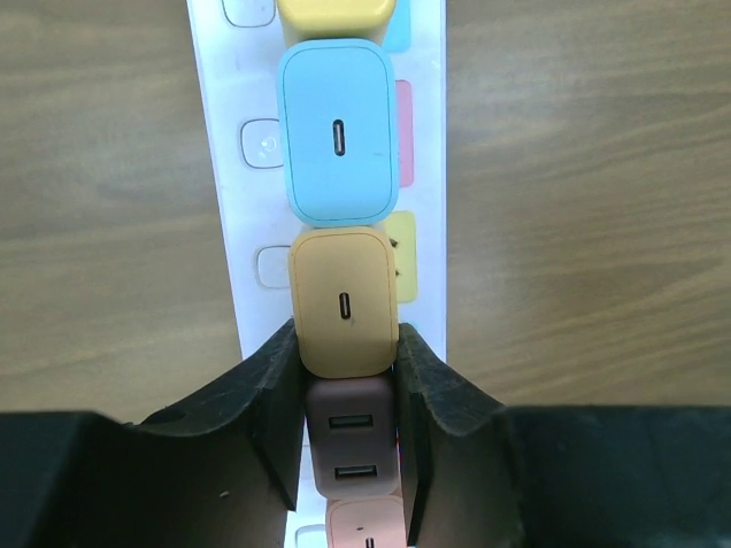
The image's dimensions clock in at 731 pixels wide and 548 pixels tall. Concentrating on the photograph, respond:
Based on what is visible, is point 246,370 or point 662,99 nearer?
point 246,370

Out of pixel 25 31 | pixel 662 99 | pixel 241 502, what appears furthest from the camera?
pixel 662 99

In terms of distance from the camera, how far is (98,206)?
173mm

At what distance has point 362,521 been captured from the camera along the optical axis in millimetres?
139

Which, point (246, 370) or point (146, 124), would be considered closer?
point (246, 370)

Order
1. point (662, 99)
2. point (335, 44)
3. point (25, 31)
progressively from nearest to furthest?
point (335, 44) → point (25, 31) → point (662, 99)

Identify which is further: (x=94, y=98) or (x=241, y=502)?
(x=94, y=98)

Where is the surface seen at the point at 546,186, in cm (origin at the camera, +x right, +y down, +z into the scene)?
(7.6, -3.7, 18.7)

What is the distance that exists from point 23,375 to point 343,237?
16.9 centimetres

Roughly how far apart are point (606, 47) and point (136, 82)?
0.177m

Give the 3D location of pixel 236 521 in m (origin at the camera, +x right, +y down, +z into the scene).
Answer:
(-0.021, 0.039, 0.071)

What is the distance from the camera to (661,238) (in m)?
0.199

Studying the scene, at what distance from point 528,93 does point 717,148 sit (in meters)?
0.090

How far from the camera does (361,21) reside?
10.2cm

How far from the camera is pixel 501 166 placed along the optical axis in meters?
0.183

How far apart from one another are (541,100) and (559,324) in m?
0.099

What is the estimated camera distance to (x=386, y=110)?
10.4cm

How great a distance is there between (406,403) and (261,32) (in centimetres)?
12.4

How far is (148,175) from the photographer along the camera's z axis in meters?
0.171

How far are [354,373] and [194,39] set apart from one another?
0.397ft

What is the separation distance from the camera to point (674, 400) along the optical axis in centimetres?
22.7

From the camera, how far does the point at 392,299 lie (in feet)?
0.387

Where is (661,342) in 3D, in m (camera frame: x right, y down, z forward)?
(0.145, 0.034, 0.216)
